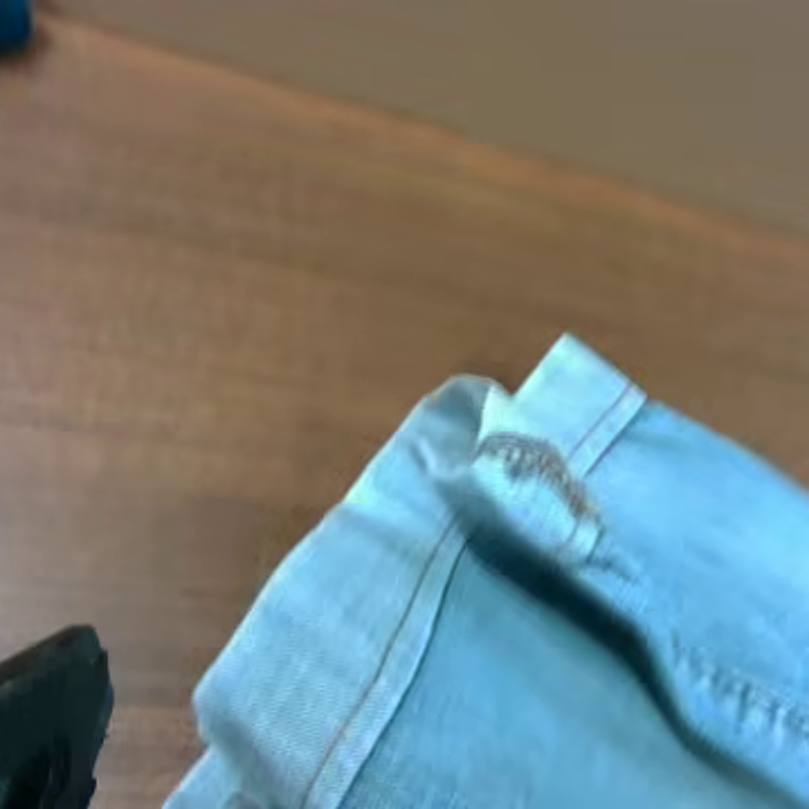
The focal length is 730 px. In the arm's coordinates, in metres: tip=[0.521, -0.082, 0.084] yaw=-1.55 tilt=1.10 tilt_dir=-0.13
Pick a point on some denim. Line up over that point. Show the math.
Denim: at (529, 637)
Spot straight below the gripper: (343, 775)
Gap right in the image: about 0.048 m
Gap up in the image: about 0.038 m
Image right, in the arm's axes = (cos(yaw), sin(yaw)) = (cos(-1.55), sin(-1.55)) = (0.021, -1.000)
Image up, in the arm's axes = (-sin(yaw), cos(yaw)) = (1.000, 0.021)
Move = gap right * image right + gap up * image up = 0.048 * (0.021, -1.000) + 0.038 * (1.000, 0.021) = (0.039, -0.047) m
Goal = tip + move = (0.521, -0.082) + (0.039, -0.047) = (0.560, -0.129) m
Distance to move = sqrt(0.039^2 + (-0.047)^2) = 0.061 m
Already lined up (within 0.02 m)? 0.061 >= 0.02, so no
